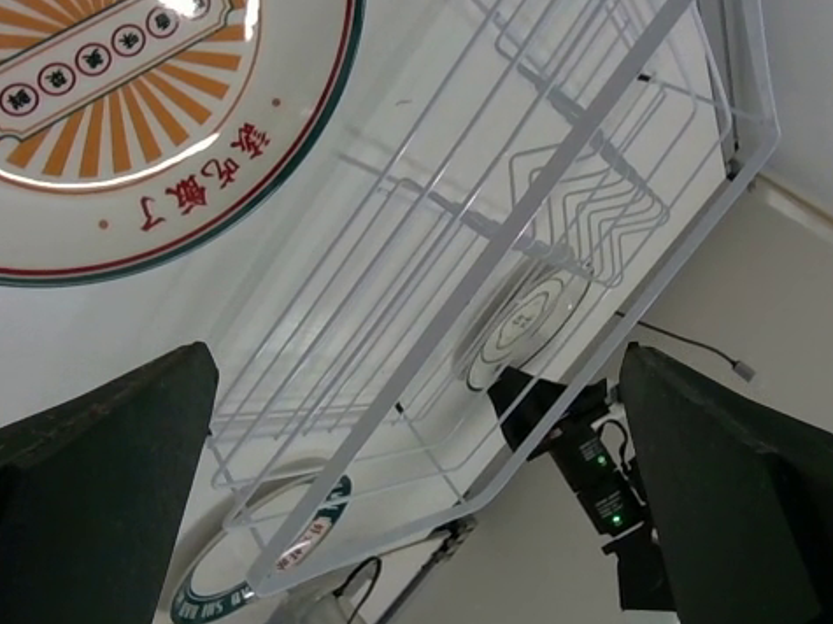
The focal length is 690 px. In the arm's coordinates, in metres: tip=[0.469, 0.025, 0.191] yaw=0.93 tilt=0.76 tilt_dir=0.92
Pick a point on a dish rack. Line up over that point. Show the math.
Dish rack: at (562, 151)
Spot straight below the gripper: (63, 37)
Gap right in the image ~ 0.152 m
Gap up in the image ~ -0.078 m
Image right, in the arm's axes = (cos(yaw), sin(yaw)) = (cos(0.93), sin(0.93)) = (0.598, 0.802)
Image up, in the arm's axes = (-sin(yaw), cos(yaw)) = (-0.802, 0.598)
Move = gap right * image right + gap up * image up = 0.152 * (0.598, 0.802) + (-0.078) * (-0.802, 0.598) = (0.153, 0.075) m
Target = tip + move = (0.469, 0.025) + (0.153, 0.075) = (0.622, 0.100) m
Distance to move = sqrt(0.153**2 + 0.075**2) = 0.170 m
Lined up already (within 0.02 m)? 0.170 >= 0.02, so no
